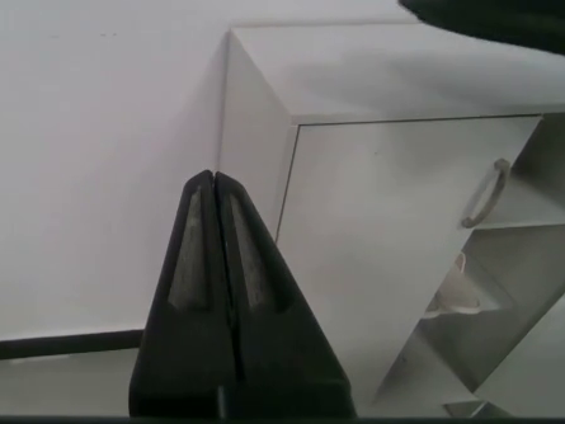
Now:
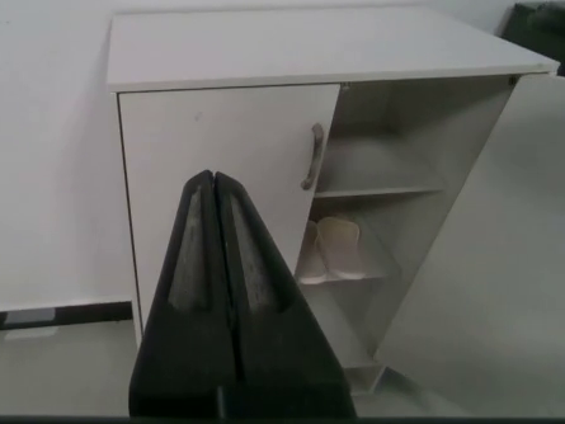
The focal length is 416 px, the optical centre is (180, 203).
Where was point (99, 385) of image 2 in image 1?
hidden
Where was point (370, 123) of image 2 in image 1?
hidden
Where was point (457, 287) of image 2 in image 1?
out of view
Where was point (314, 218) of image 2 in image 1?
hidden
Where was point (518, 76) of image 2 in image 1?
out of view
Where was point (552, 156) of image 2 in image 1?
out of view
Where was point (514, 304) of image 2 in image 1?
out of view
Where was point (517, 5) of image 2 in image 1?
out of view
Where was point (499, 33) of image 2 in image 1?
out of view
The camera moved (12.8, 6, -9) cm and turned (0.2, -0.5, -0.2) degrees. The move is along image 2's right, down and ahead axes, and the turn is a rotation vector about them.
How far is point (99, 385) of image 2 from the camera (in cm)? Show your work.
Same point in image 1: hidden, so can't triangulate
Depth ≈ 95.9 cm
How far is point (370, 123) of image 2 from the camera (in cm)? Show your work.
Same point in image 1: hidden, so can't triangulate
Depth ≈ 75.9 cm
